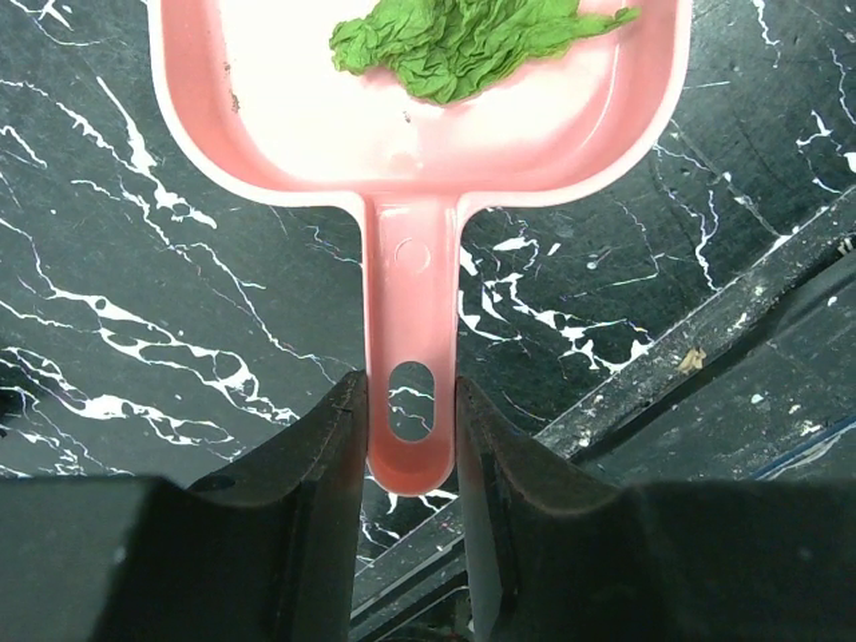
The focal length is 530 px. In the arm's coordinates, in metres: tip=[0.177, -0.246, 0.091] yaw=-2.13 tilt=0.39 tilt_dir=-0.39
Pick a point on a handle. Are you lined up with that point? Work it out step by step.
Handle: pixel (411, 234)
Spot straight below the gripper: (427, 280)
Gap right in the image ≈ -0.001 m
Gap up in the image ≈ 0.044 m
Image right, in the arm's axes = (cos(yaw), sin(yaw)) = (cos(-2.13), sin(-2.13)) = (-0.531, -0.848)
Image up, in the arm's axes = (-sin(yaw), cos(yaw)) = (0.848, -0.531)
Move = gap right * image right + gap up * image up = -0.001 * (-0.531, -0.848) + 0.044 * (0.848, -0.531) = (0.038, -0.023) m
Goal = tip + move = (0.177, -0.246) + (0.038, -0.023) = (0.215, -0.269) m
Length of the move = sqrt(0.038^2 + (-0.023)^2) = 0.044 m
Lined up (within 0.02 m)? 0.044 >= 0.02, so no
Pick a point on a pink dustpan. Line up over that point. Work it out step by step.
Pink dustpan: pixel (292, 133)
Spot straight below the gripper: (427, 280)
Gap right in the image ≈ -0.044 m
Gap up in the image ≈ 0.061 m
Image right, in the arm's axes = (cos(yaw), sin(yaw)) = (cos(-2.13), sin(-2.13)) = (-0.531, -0.848)
Image up, in the arm's axes = (-sin(yaw), cos(yaw)) = (0.848, -0.531)
Move = gap right * image right + gap up * image up = -0.044 * (-0.531, -0.848) + 0.061 * (0.848, -0.531) = (0.075, 0.005) m
Goal = tip + move = (0.177, -0.246) + (0.075, 0.005) = (0.252, -0.241) m
Length of the move = sqrt(0.075^2 + 0.005^2) = 0.075 m
Lined up to begin with (within 0.02 m)? 0.075 >= 0.02, so no
